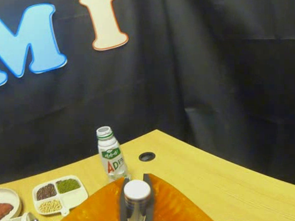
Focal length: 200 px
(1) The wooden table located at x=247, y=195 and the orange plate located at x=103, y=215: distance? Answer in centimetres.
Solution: 43.7
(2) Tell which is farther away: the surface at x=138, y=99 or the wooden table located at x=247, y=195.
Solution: surface at x=138, y=99
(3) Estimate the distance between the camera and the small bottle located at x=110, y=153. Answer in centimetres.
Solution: 46.4
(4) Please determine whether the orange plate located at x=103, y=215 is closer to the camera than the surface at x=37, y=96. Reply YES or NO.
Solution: YES
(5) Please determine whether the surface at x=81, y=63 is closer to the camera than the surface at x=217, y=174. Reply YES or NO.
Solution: NO
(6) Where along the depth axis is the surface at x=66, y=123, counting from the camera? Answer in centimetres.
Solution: 76.6
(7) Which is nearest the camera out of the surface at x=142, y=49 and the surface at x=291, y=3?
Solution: surface at x=291, y=3
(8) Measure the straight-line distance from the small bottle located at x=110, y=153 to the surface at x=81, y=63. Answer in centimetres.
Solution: 47.9
